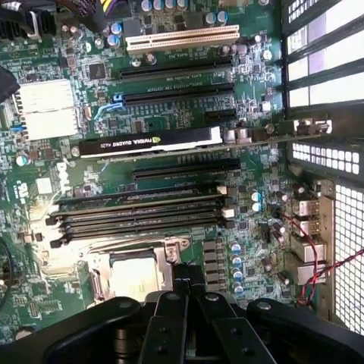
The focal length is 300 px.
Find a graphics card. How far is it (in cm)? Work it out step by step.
Pixel: (149, 142)
Endpoints: (78, 148), (221, 136)
Size in the image = √((221 − 78)² + (148 − 136)²) = 144 px
Physical size ≈ 9.0 cm
Distance from the camera = focal length × physical size / size in the image = 300 × 9.0 / 144 = 18.8 cm
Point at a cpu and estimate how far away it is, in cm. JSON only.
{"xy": [136, 275], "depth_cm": 26.9}
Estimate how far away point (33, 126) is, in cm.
24.0
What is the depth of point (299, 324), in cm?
8.7
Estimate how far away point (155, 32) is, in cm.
23.4
